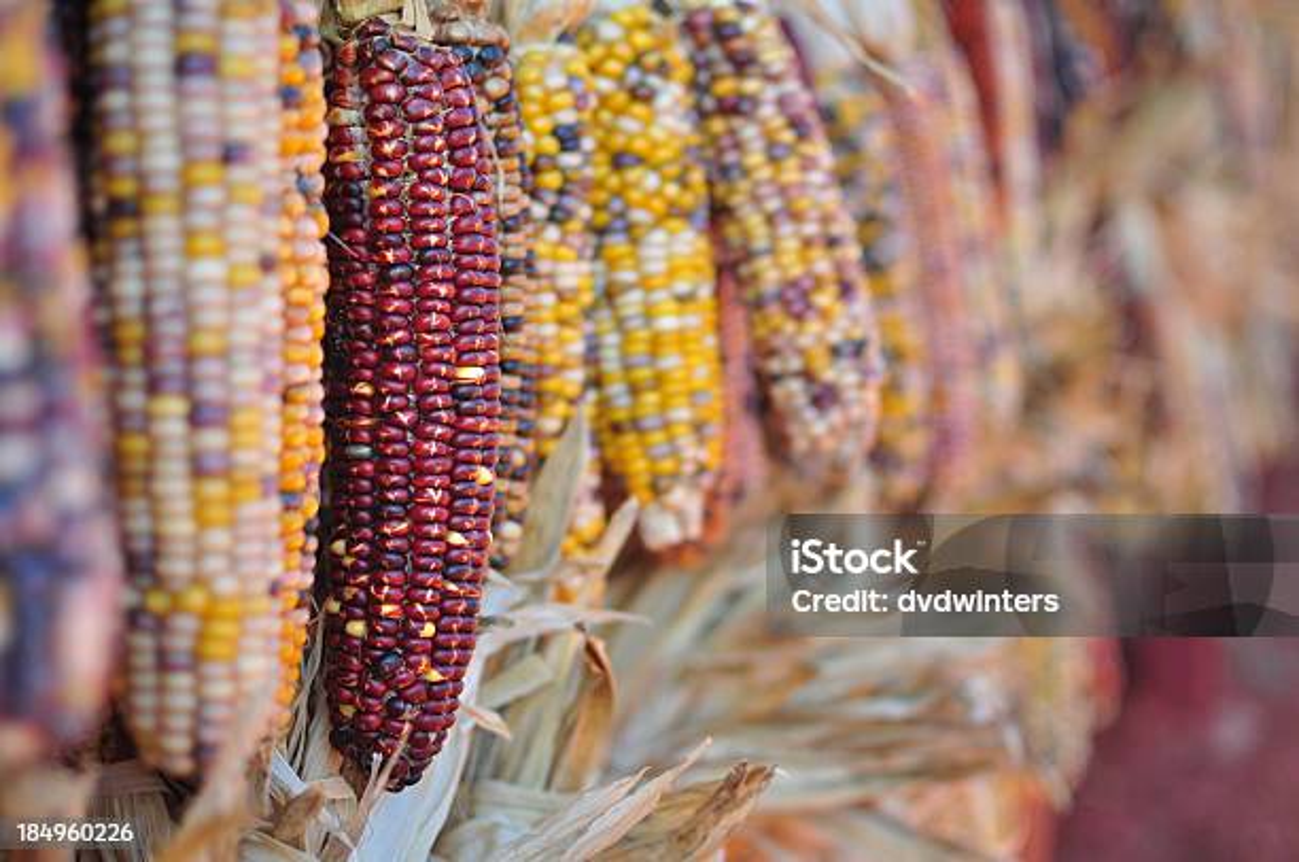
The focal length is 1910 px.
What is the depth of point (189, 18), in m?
0.42
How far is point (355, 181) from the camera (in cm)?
47.9
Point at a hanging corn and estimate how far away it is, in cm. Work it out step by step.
Pixel: (408, 389)
Edges: (402, 784), (408, 32)
Apparent span = √((408 - 402)² + (784 - 32)²) = 752 px
Real span ≈ 18.9 cm
Depth = focal length · real span / apparent span = 1910 · 18.9 / 752 = 48.0 cm
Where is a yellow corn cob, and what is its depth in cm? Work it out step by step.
Pixel: (561, 249)
Edges: (552, 41), (574, 555)
Apparent span = √((574 - 552)² + (555 - 41)²) = 514 px
Real span ≈ 14.8 cm
Depth = focal length · real span / apparent span = 1910 · 14.8 / 514 = 55.0 cm
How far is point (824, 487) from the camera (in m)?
0.67
